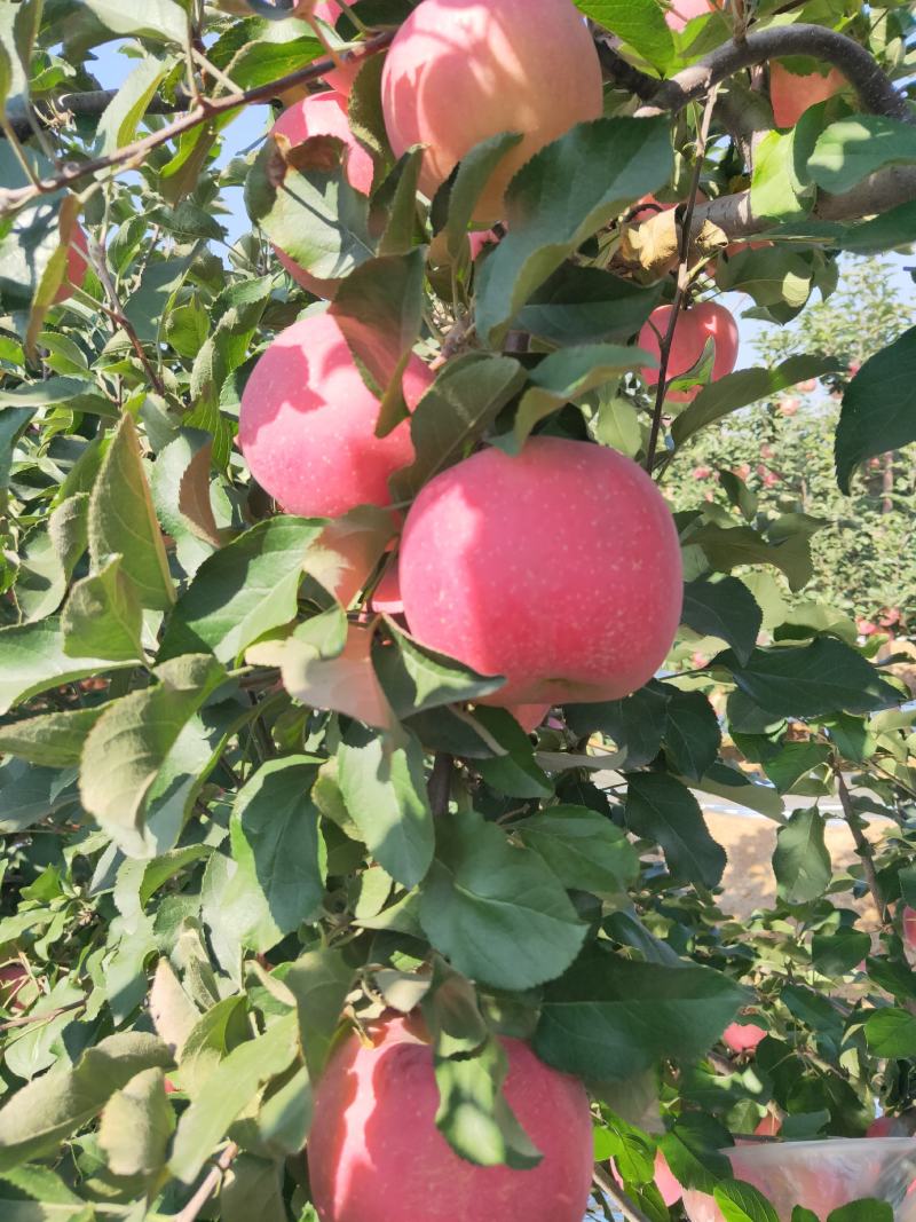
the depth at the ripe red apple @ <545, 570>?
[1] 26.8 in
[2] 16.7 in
[2]
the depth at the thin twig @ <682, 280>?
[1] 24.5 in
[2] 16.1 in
[1]
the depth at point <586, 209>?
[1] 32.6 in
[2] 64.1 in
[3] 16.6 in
[3]
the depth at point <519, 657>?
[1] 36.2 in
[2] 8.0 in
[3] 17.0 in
[3]
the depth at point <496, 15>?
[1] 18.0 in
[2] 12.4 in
[1]
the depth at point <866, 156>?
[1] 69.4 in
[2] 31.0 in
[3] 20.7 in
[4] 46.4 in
[3]
